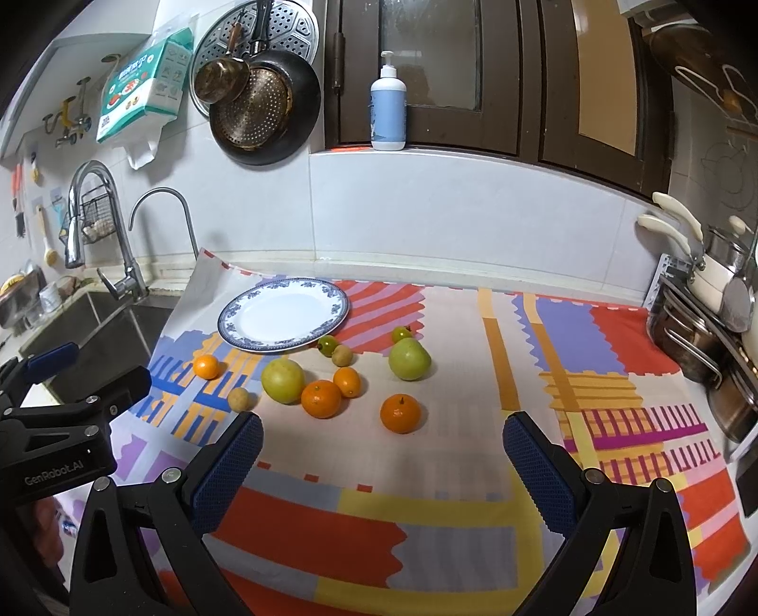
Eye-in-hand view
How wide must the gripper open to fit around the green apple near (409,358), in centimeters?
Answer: 4.4 cm.
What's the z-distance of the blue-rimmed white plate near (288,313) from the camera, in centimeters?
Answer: 46.1 cm.
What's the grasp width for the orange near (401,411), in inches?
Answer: 1.6 in.
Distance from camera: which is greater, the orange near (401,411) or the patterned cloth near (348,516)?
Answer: The orange.
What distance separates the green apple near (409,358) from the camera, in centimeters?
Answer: 32.5 cm.
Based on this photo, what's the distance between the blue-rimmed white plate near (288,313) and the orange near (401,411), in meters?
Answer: 0.277 m.
